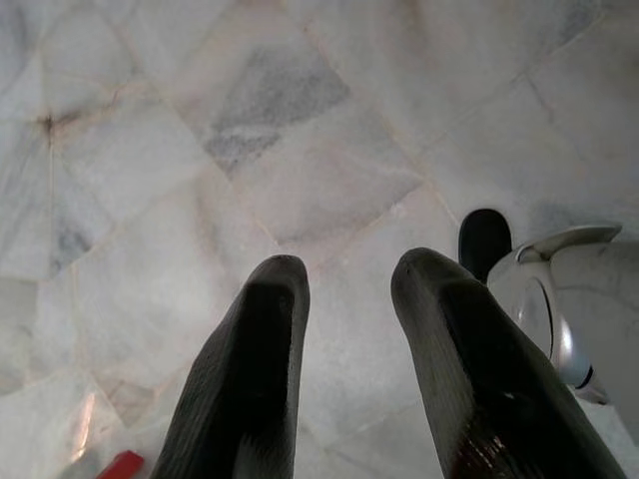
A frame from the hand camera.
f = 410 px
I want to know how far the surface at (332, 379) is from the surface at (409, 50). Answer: They're about 0.551 meters apart.
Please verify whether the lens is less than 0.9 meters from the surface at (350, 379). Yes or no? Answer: Yes.
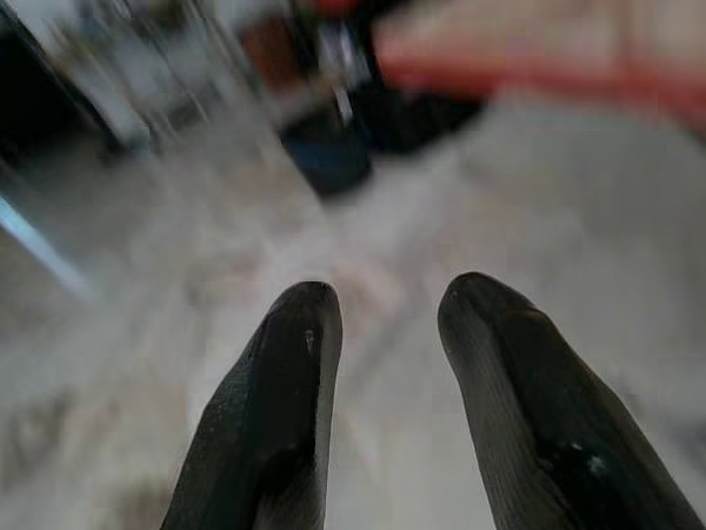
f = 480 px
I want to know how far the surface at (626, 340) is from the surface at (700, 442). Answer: They're about 0.201 meters apart.
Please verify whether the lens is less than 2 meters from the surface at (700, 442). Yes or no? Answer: Yes.
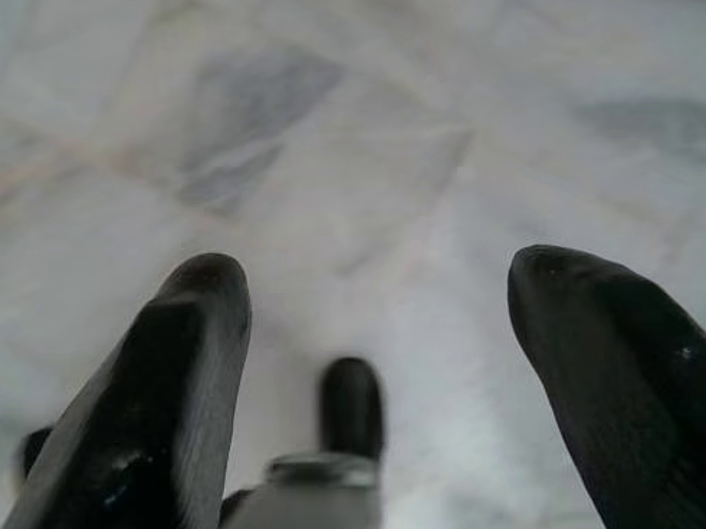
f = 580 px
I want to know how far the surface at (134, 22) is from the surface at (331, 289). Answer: They're about 0.481 meters apart.
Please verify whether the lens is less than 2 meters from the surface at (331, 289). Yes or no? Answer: Yes.
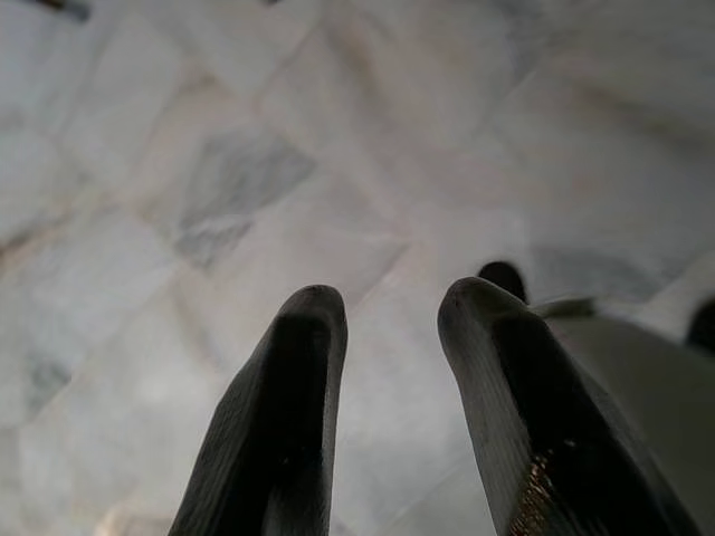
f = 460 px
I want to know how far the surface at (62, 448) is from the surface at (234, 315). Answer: They're about 0.449 meters apart.
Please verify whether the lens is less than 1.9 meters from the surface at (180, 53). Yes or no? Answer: Yes.
